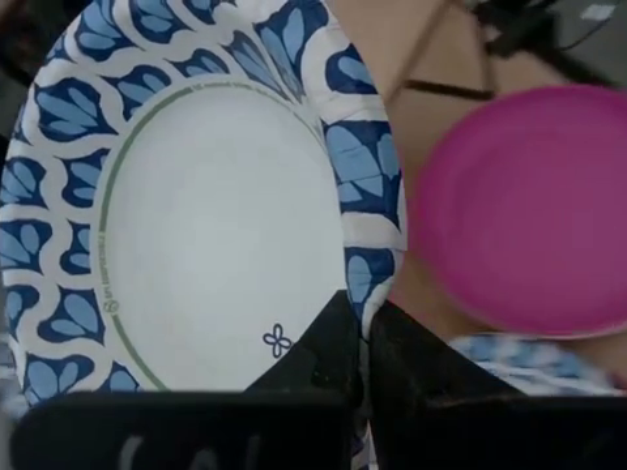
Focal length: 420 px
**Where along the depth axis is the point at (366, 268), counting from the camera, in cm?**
about 9.0 centimetres

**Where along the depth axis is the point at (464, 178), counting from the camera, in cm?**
about 35.7 centimetres

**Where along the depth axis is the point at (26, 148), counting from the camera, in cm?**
about 17.2 centimetres

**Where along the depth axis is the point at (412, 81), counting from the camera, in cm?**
about 45.9 centimetres

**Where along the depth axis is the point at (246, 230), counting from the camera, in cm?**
about 15.5 centimetres

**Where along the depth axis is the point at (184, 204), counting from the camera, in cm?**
about 17.1 centimetres

